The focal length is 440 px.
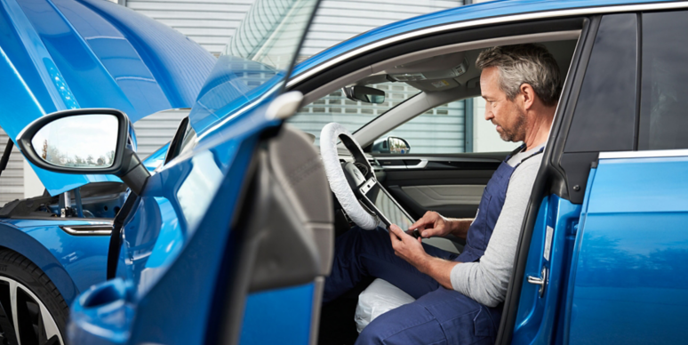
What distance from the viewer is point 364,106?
4263 mm

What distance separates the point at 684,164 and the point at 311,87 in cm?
90

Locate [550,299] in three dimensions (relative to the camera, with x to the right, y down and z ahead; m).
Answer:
(0.48, 0.29, 1.03)

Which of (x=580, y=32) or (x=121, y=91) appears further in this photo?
(x=121, y=91)

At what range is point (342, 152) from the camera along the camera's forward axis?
2.26m

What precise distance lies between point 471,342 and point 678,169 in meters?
0.66

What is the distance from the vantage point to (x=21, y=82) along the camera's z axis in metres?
1.46

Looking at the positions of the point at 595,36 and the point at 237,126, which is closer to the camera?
the point at 237,126

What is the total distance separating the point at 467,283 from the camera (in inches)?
48.7

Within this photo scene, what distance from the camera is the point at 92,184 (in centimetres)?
218

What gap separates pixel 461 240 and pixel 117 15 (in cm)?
192

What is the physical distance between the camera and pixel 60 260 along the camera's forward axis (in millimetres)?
1552

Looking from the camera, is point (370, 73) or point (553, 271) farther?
point (370, 73)

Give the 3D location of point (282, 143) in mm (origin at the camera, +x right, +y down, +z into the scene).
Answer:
(-69, -32, 499)

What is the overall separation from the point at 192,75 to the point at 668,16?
1.75 meters

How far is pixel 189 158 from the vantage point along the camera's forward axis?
662 mm

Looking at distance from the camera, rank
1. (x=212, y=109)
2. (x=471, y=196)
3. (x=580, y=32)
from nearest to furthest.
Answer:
(x=212, y=109) < (x=580, y=32) < (x=471, y=196)

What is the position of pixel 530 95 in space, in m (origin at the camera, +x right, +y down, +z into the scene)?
(0.59, -0.24, 1.40)

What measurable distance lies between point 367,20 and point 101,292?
18.7 ft

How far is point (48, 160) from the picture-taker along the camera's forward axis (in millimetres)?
1122

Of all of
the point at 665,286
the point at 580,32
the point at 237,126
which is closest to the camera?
the point at 237,126

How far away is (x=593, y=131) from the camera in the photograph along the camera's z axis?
1.04m

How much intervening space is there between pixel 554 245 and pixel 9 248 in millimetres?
1872
